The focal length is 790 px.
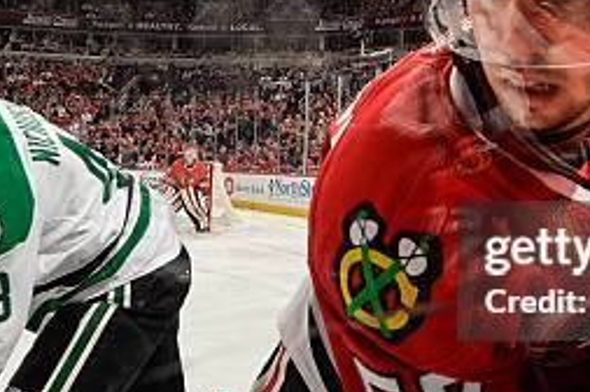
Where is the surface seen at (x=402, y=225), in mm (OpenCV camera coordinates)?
(78, 20, 574)

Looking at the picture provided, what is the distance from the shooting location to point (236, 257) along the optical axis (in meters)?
4.00

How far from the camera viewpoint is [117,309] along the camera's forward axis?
4.57ft

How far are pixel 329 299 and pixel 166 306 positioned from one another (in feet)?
2.77

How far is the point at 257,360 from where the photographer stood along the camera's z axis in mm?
2364

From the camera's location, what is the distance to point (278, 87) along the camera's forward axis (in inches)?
70.0

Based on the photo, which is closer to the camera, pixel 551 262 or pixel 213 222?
pixel 551 262

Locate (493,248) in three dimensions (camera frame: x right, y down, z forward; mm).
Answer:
(144, 37, 574)

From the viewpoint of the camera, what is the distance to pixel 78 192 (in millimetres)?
1397

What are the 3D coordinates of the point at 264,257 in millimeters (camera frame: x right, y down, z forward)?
(-144, 293, 3912)

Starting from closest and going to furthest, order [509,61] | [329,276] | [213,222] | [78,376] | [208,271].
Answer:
1. [509,61]
2. [329,276]
3. [78,376]
4. [208,271]
5. [213,222]

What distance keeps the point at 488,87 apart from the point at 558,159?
0.23 feet

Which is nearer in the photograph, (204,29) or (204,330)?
(204,29)

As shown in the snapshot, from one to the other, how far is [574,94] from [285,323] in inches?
19.3

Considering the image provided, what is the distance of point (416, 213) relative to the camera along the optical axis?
0.57 meters

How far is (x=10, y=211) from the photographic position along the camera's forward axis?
119cm

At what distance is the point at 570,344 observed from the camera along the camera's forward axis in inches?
24.2

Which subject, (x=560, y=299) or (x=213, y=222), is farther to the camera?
(x=213, y=222)

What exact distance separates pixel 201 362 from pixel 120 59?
2.96ft

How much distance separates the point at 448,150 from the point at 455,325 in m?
0.13

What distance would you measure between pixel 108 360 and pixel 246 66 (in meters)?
0.71

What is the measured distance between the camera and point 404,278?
1.91 feet

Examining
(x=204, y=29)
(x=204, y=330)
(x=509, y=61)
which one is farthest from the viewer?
(x=204, y=330)
